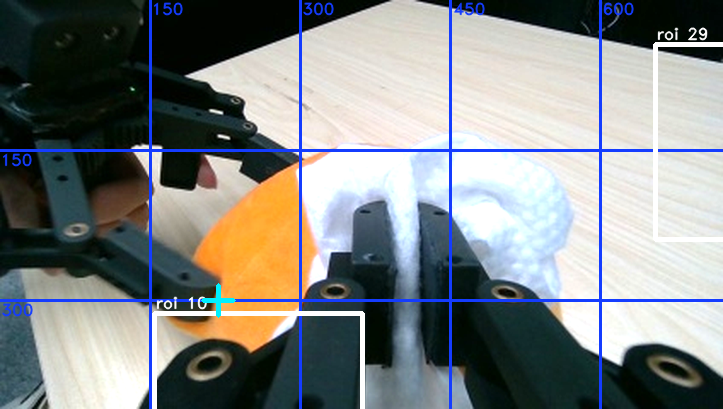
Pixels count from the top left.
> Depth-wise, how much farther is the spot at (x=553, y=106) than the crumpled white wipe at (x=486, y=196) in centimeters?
24.0cm
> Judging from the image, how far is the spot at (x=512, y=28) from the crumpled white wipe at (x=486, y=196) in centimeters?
48.9cm
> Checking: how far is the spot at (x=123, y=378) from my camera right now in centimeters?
19.0cm
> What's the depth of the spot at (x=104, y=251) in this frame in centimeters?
12.1cm
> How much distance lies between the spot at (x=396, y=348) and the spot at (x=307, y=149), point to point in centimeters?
26.5cm
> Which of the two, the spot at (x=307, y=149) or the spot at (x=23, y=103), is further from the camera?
the spot at (x=307, y=149)
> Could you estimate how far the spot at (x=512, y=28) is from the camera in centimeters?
49.8cm
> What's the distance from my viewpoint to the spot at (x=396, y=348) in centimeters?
8.0cm
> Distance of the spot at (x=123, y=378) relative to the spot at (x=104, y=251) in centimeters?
10.9cm
